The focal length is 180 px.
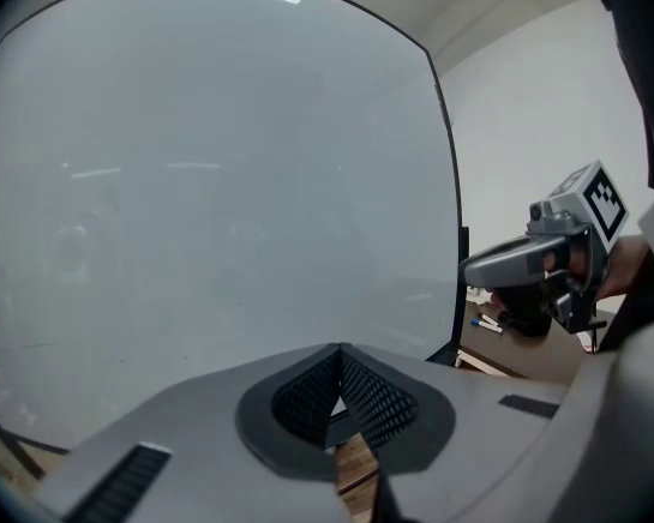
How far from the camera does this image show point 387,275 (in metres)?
0.280

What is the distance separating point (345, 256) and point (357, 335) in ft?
0.408

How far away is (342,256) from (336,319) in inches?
3.49

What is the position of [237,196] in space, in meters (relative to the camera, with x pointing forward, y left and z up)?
(0.176, 0.097, 0.069)

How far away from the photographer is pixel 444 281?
36.9cm

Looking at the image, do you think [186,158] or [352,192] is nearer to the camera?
[186,158]

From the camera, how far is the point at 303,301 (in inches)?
8.68

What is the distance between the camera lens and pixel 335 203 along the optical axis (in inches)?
8.98

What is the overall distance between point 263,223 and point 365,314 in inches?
7.62

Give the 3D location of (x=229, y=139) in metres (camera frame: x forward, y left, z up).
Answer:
(0.164, 0.109, 0.133)

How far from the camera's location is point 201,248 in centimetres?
16.6

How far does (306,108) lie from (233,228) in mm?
184

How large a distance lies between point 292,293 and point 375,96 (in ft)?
1.154

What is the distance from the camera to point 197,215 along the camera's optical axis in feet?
0.527

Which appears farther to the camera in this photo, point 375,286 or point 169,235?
point 375,286

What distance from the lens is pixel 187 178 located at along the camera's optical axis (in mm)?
151

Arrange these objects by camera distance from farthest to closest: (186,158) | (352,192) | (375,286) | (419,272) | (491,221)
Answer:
(491,221) > (419,272) > (375,286) > (352,192) > (186,158)

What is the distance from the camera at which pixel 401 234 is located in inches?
11.33

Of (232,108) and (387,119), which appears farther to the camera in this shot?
(387,119)

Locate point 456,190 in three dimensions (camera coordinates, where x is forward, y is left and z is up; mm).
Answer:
(370, -321, 178)

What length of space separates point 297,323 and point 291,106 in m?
0.279

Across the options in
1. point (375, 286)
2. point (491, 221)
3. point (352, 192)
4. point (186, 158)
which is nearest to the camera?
point (186, 158)

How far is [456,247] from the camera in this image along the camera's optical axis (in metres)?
0.387
